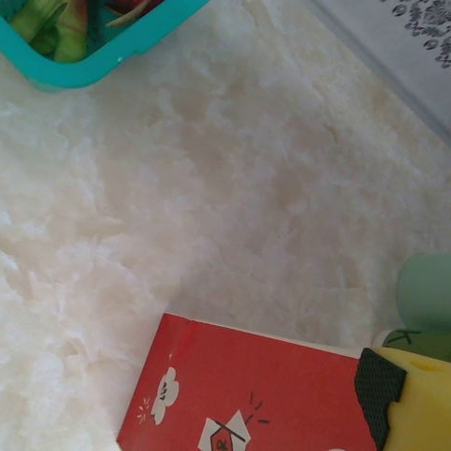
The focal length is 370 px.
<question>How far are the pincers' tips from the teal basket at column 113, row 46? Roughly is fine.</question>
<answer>About 7 inches from the teal basket.</answer>
